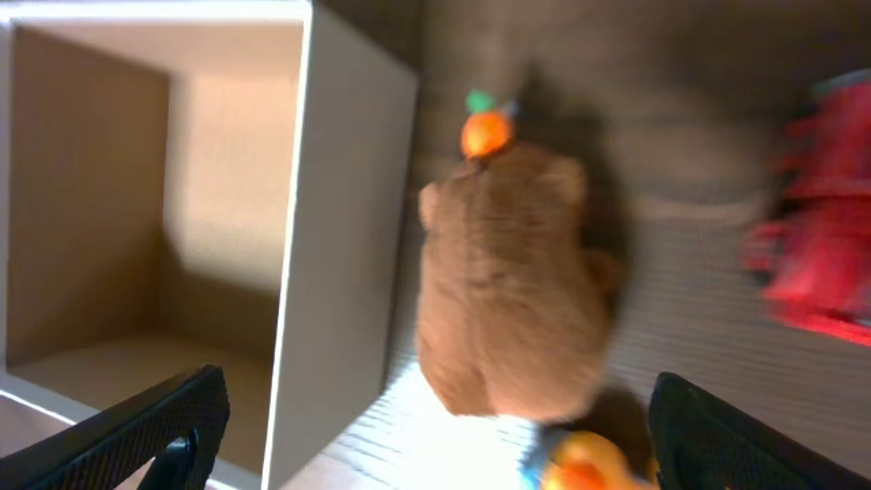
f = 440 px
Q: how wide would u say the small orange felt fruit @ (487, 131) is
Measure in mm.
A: 20 mm.
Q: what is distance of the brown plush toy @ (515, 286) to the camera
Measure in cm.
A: 15.4 cm.
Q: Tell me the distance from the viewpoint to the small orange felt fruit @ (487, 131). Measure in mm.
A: 179 mm.
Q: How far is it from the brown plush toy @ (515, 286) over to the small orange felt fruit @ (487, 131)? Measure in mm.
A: 65 mm.
